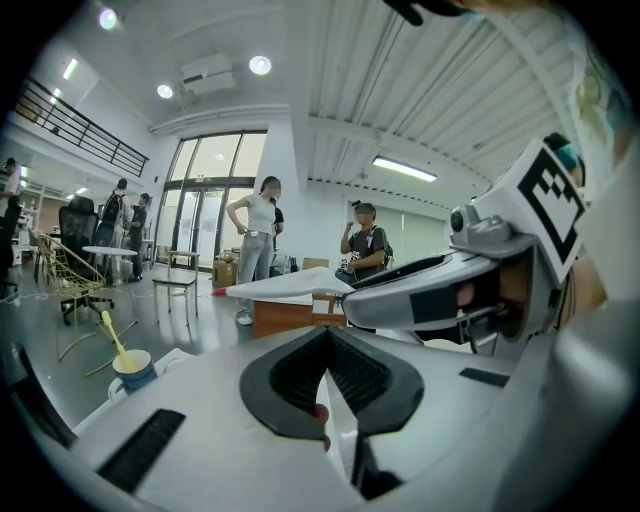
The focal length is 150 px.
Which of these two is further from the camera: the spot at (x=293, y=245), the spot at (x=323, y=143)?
That's the spot at (x=293, y=245).
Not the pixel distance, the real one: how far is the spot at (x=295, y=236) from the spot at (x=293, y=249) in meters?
Roughly 0.31 m.
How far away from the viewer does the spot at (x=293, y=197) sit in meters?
Roughly 3.40 m.
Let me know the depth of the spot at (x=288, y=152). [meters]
Depth: 3.27 m.
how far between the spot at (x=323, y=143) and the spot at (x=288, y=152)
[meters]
It's about 1.57 m.
